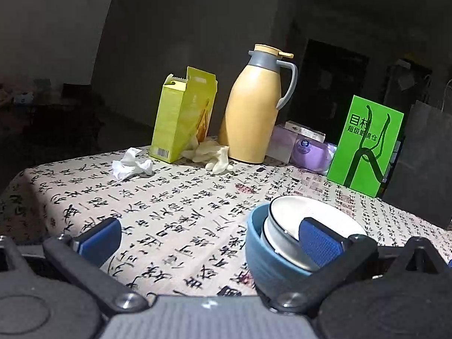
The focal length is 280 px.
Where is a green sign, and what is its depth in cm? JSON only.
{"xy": [365, 146], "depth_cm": 74.7}
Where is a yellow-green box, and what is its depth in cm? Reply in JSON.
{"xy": [182, 118], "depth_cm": 56.7}
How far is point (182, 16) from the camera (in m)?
3.145
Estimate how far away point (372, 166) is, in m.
0.740
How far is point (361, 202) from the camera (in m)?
0.658
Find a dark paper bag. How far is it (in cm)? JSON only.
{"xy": [435, 160], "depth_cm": 63.0}
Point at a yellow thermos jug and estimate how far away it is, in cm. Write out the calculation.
Pixel: (255, 112)
Edges: (230, 92), (277, 113)
Span in pixels = sqrt((277 - 230)^2 + (113 - 92)^2) = 51 px
Actual span: about 13.8 cm
Distance from the camera = focal length * actual span / span in pixels = 280 * 13.8 / 51 = 75.8 cm
